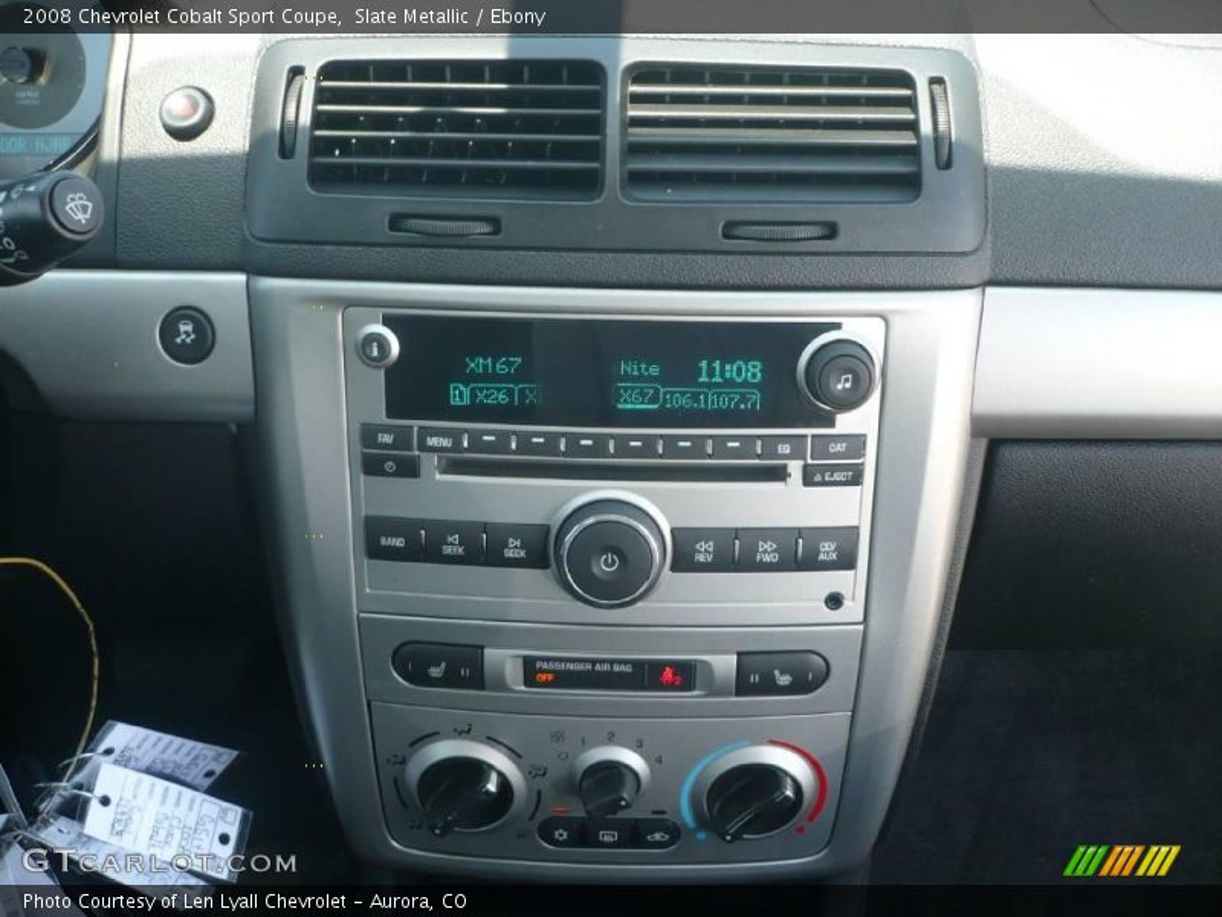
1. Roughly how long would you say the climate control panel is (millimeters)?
175 mm
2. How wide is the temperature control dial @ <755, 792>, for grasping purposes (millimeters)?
47 mm
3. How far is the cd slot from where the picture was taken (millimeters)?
688 mm
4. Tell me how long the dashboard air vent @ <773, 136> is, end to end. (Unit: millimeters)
102 mm
